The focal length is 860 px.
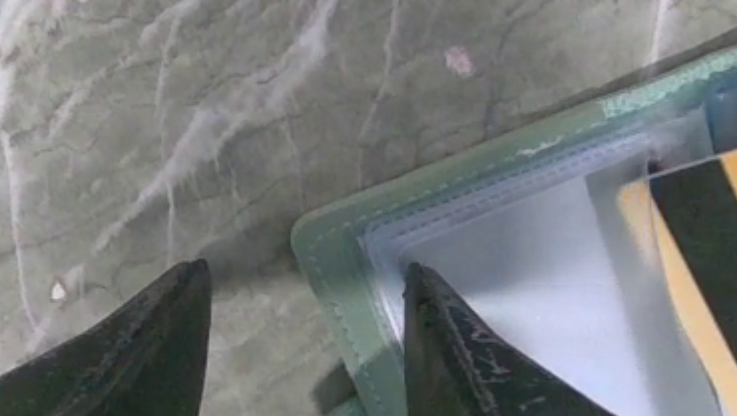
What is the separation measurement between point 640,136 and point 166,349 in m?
0.090

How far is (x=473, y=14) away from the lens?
140 millimetres

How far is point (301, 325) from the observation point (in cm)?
16.1

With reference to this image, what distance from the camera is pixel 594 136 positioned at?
0.495 ft

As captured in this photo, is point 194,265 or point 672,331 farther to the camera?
point 672,331

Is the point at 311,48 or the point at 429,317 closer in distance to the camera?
the point at 429,317

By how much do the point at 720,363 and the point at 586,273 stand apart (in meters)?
0.034

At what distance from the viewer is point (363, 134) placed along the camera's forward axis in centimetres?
14.5

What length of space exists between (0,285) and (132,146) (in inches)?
1.37

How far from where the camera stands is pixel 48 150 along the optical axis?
137 millimetres

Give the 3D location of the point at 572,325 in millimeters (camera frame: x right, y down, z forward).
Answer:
(38, 22, 161)

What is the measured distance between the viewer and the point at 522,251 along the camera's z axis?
6.10 inches

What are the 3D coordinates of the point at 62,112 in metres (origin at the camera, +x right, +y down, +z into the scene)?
(-0.049, -0.015, 0.135)

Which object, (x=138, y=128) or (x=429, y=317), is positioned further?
(x=138, y=128)

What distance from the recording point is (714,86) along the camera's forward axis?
14.9cm

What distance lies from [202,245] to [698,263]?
0.289 ft

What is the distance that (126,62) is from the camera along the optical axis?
5.25 inches

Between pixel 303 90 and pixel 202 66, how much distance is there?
0.017m

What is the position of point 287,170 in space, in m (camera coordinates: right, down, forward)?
(-0.014, -0.007, 0.146)

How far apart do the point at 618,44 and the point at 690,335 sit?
5.8cm

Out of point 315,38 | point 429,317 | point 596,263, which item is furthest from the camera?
point 596,263

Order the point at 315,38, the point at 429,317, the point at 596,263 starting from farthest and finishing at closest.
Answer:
the point at 596,263
the point at 315,38
the point at 429,317

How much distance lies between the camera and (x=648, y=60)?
0.488 feet
